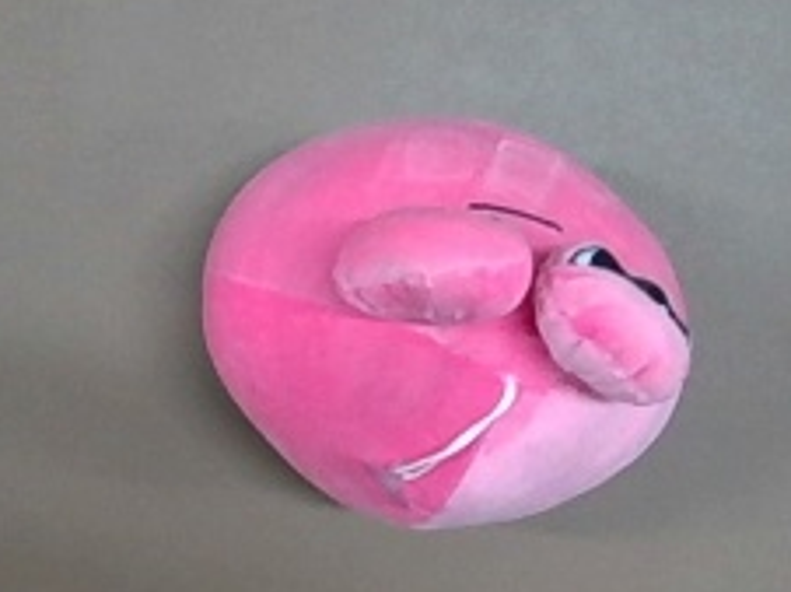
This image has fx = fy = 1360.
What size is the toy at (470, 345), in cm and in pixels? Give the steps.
Real span ~ 16.9 cm
Opposite edges: (284, 159), (603, 479)
Span in pixels = sqrt((603 - 284)**2 + (479 - 159)**2) = 452 px
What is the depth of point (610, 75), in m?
0.57
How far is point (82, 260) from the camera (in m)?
0.60
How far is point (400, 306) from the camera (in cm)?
41.9
